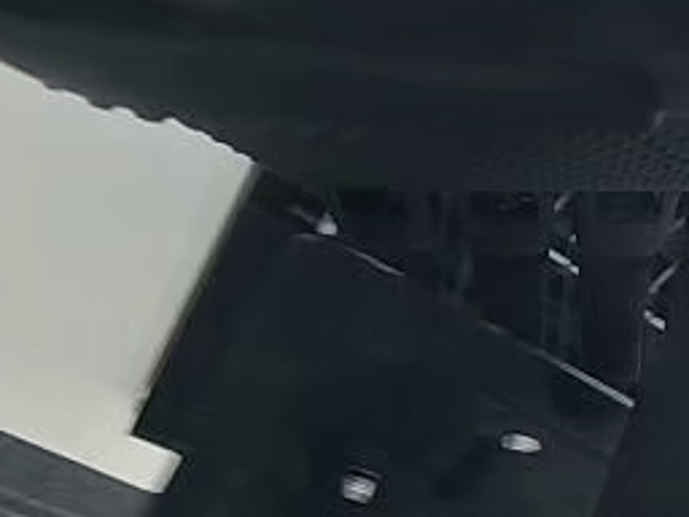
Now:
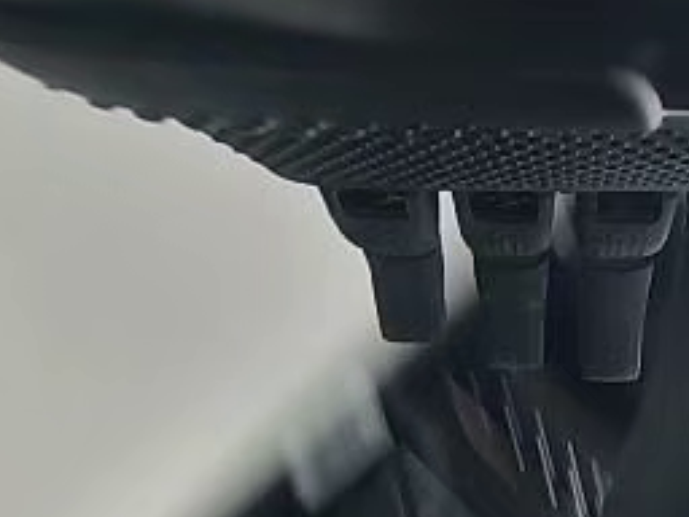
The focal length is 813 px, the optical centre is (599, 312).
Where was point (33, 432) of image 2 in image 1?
hidden
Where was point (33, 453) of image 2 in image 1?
hidden
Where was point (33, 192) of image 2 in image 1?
out of view
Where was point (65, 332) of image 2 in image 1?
out of view
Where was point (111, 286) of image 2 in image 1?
out of view
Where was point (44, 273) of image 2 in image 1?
out of view
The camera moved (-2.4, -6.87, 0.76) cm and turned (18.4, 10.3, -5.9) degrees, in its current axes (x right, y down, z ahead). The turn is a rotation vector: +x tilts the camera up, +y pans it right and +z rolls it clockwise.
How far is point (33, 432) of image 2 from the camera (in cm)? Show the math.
In image 1: hidden, so can't triangulate
Depth ~ 42.7 cm
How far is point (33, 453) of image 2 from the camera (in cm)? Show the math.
In image 1: hidden, so can't triangulate
Depth ~ 43.3 cm
